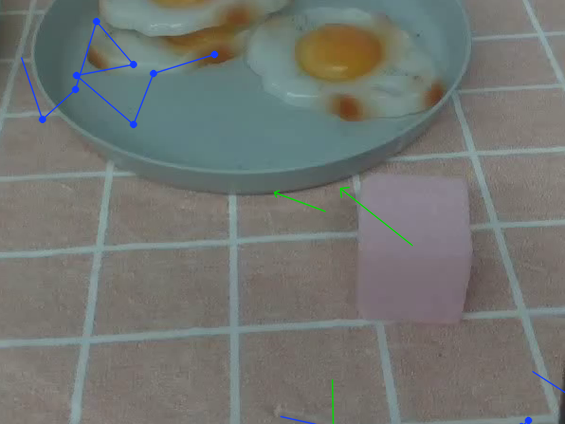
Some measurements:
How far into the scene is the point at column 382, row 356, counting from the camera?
0.269 meters
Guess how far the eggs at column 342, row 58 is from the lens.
0.365 meters
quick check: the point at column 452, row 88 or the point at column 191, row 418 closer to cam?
the point at column 191, row 418
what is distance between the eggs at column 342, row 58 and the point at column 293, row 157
0.060 meters
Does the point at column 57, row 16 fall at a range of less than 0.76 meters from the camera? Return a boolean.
true
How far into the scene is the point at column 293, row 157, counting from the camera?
0.330 meters
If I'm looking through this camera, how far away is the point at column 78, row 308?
0.283 meters
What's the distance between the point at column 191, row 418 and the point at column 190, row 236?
0.073 meters
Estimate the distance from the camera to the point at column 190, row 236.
0.305 meters
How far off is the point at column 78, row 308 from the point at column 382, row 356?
0.100 meters
